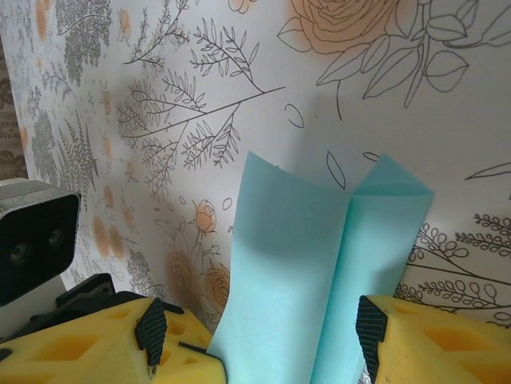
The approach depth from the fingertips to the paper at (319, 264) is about 0.9 cm.
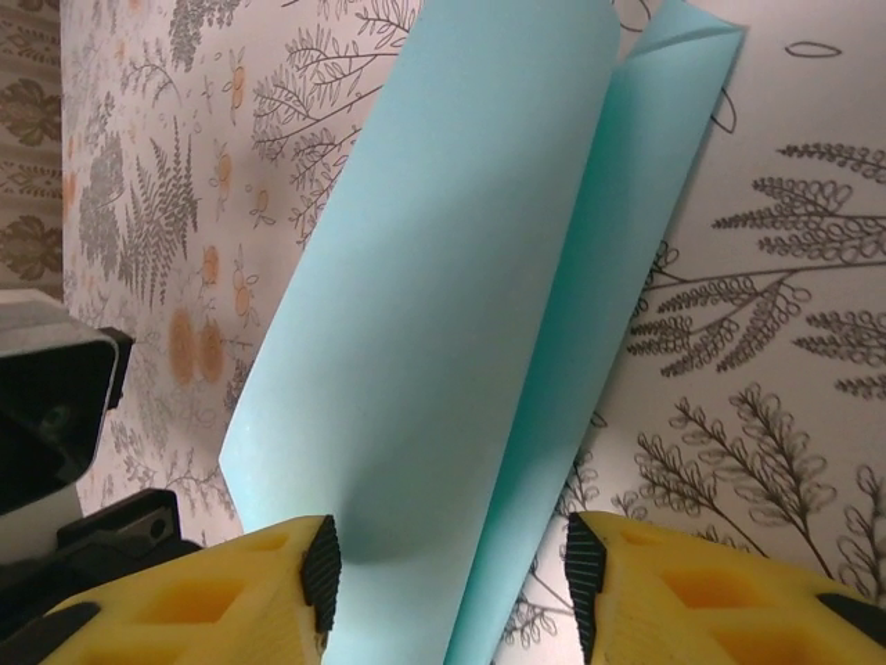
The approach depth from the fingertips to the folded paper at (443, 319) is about 2.1 cm.
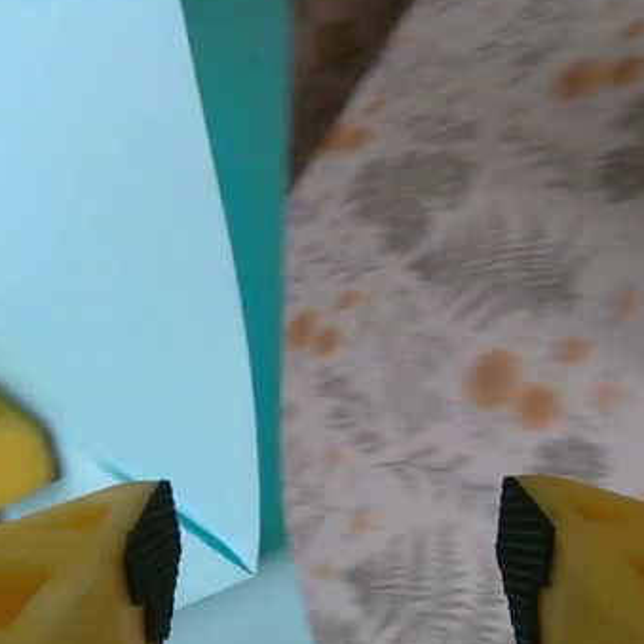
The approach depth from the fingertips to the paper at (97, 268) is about 4.7 cm.
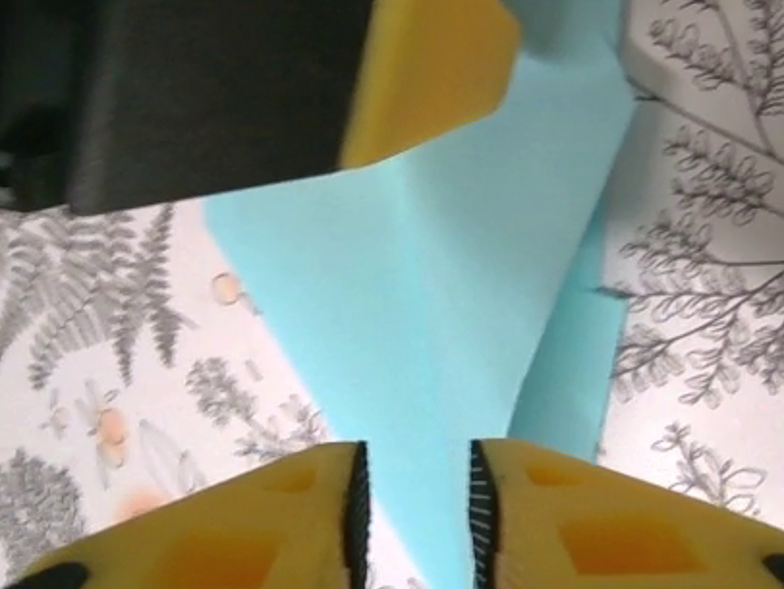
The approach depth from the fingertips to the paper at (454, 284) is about 6.3 cm.
